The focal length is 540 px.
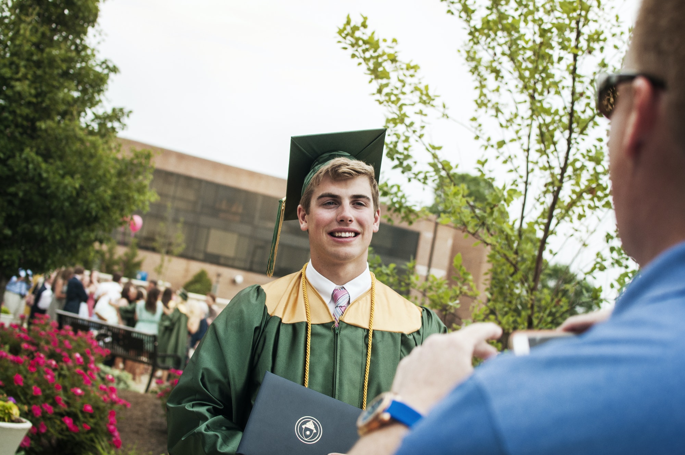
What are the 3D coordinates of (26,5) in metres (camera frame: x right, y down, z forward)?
(-5.04, -3.54, 8.67)

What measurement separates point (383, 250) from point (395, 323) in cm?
3276

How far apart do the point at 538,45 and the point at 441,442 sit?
3521 millimetres

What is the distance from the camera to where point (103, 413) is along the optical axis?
496cm

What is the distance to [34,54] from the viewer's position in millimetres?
8312

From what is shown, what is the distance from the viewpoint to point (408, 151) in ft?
12.6

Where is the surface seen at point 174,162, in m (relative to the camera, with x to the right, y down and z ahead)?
(-10.49, -4.07, 33.91)

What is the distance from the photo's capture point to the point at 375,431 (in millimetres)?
708

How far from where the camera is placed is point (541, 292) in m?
3.85

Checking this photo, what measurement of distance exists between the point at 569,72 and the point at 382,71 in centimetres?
121

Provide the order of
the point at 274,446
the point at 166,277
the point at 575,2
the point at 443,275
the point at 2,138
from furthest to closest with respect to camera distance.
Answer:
the point at 166,277, the point at 2,138, the point at 443,275, the point at 575,2, the point at 274,446

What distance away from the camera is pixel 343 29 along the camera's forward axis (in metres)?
3.62

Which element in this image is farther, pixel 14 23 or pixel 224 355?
pixel 14 23

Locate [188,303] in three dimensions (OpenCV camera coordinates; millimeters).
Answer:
(-2999, 1474, 10617)

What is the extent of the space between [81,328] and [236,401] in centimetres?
766

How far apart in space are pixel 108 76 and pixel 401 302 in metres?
8.36

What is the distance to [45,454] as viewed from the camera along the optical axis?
15.7ft

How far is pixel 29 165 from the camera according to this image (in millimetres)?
7941

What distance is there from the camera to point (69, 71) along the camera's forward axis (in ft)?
29.2

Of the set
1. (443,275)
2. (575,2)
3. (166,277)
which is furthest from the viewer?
(166,277)

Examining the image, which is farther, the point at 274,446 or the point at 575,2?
the point at 575,2

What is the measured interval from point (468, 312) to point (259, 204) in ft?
103

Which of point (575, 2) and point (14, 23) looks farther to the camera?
point (14, 23)
